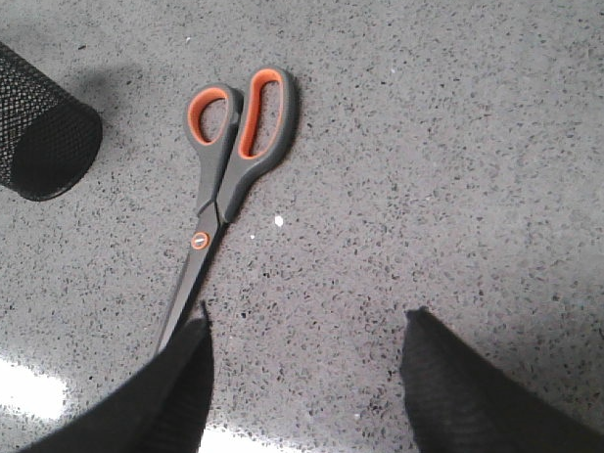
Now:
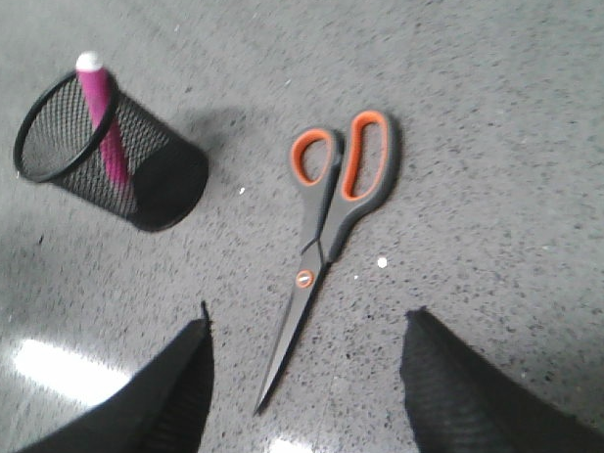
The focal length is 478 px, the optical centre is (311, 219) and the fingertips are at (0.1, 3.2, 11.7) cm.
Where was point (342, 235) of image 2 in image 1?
[239, 194]
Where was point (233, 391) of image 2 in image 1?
[126, 361]
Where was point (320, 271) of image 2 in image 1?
[216, 232]
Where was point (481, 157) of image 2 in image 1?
[373, 114]
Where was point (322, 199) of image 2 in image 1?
[219, 159]
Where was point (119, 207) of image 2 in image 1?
[3, 176]
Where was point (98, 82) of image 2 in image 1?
out of view
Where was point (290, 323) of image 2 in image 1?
[185, 286]
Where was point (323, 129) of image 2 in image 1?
[222, 87]
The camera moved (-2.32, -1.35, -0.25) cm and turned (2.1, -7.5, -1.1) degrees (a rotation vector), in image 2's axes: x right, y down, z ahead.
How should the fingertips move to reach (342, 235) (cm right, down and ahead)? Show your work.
Same point in image 1: (239, 194)
Lens distortion: small
With the camera's turn undone = (239, 194) rotated by (-2.1, 7.5, 1.1) degrees = (302, 211)
Parallax in x = 302 - 342 = -40 px
Pixels from centre = 302 - 311 = -9 px
Depth = (focal length × move right - pixels from centre × move ahead) / parallax = (478 × (-2.32) - (-9) × (-0.25)) / (-40) = (-1108.96 - 2.25) / (-40) = -1111.21 / (-40) = 27.8 cm
Right of the camera = (x - centre x) × depth / focal length = (342 - 311) × 27.8 / 478 = 1.8 cm
Down from the camera = (y - centre y) × depth / focal length = (235 - 219) × 27.8 / 478 = 0.9 cm
From the fingertips = (right, down, depth) - fingertips = (1.8, 0.9, 27.8) - (0.1, 3.2, 11.7) = (1.7, -2.3, 16.1) cm
Between the fingers? no
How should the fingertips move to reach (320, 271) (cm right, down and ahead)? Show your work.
Same point in image 1: (216, 232)
Lens distortion: small
With the camera's turn undone = (216, 232) rotated by (-2.1, 7.5, 1.1) degrees = (279, 248)
Parallax in x = 279 - 320 = -41 px
Pixels from centre = 279 - 311 = -32 px
Depth = (focal length × move right - pixels from centre × move ahead) / parallax = (478 × (-2.32) - (-32) × (-0.25)) / (-41) = (-1108.96 - 8) / (-41) = -1116.96 / (-41) = 27.2 cm
Right of the camera = (x - centre x) × depth / focal length = (320 - 311) × 27.2 / 478 = 0.5 cm
Down from the camera = (y - centre y) × depth / focal length = (271 - 219) × 27.2 / 478 = 3.0 cm
From the fingertips = (right, down, depth) - fingertips = (0.5, 3.0, 27.2) - (0.1, 3.2, 11.7) = (0.4, -0.2, 15.5) cm
Between the fingers? no
